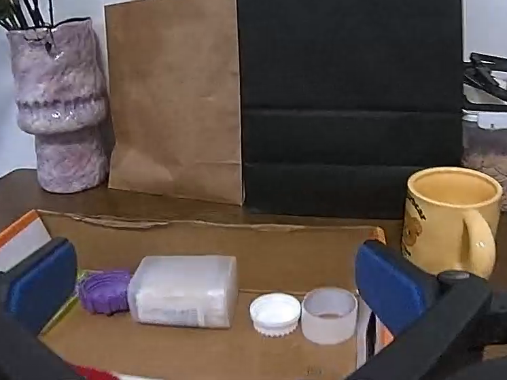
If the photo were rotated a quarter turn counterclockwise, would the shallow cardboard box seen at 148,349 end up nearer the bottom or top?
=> bottom
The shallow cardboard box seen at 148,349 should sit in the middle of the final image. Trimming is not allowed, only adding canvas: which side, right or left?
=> left
